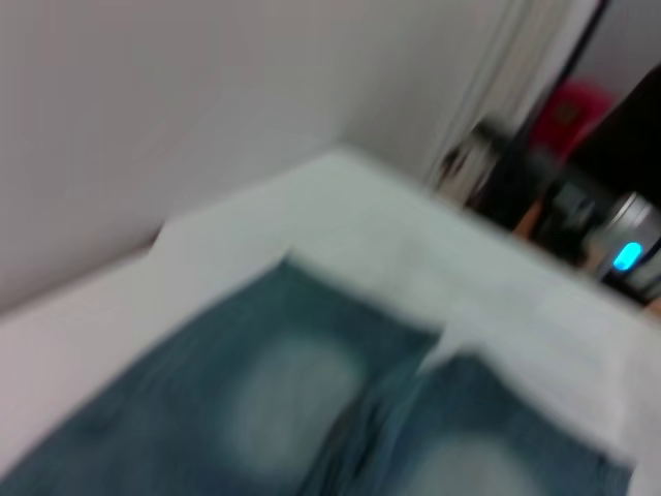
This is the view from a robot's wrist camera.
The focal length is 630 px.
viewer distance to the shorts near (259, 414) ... 45.1 centimeters
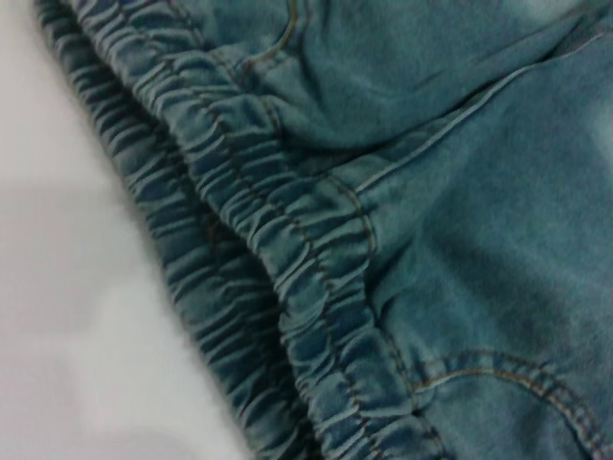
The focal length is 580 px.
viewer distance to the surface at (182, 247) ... 20.1 centimeters
